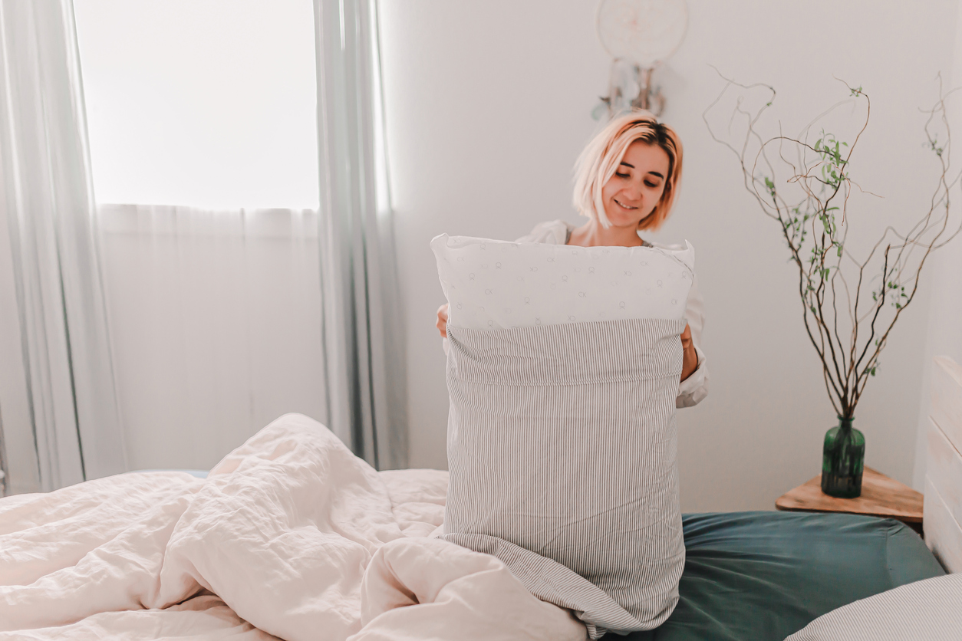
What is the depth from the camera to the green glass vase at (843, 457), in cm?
158.9
